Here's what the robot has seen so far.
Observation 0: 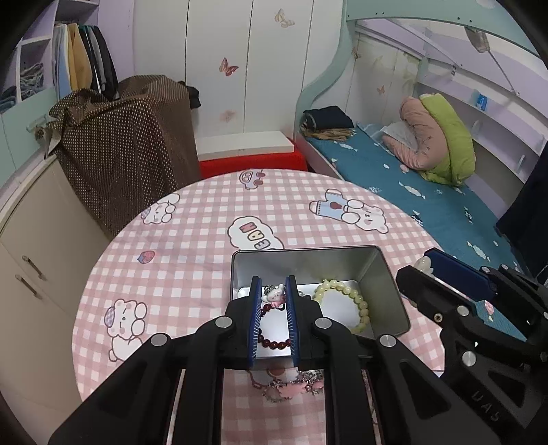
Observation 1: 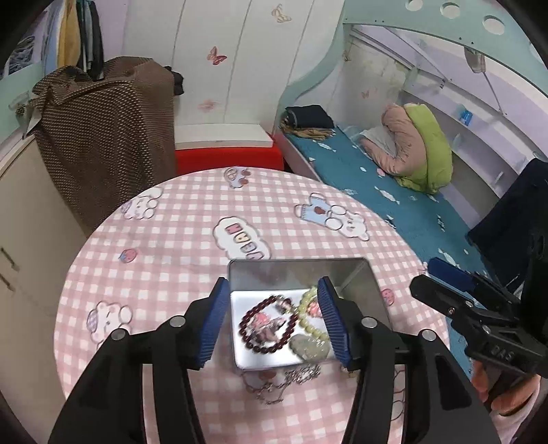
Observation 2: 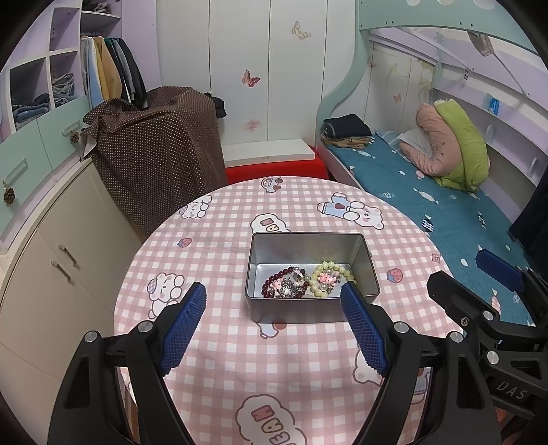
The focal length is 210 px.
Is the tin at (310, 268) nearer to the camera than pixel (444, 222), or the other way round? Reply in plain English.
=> The tin at (310, 268) is the nearer one.
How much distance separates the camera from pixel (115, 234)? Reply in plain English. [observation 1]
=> 0.24 meters, roughly.
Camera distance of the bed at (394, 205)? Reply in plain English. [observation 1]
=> 1.01 meters.
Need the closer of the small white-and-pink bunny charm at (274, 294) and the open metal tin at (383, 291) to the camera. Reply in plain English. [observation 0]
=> That's the open metal tin.
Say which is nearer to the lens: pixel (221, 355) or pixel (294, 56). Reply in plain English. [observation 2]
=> That's pixel (221, 355).
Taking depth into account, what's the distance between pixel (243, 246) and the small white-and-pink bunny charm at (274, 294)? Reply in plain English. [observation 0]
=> They're about 0.08 meters apart.
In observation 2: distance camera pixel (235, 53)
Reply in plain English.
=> It's 1.03 meters away.
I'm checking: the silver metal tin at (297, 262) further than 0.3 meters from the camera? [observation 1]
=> no
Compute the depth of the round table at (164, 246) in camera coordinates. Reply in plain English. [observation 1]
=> Its depth is about 0.25 meters.
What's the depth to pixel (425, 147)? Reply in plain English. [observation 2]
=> Pixel (425, 147) sits about 1.12 meters away.
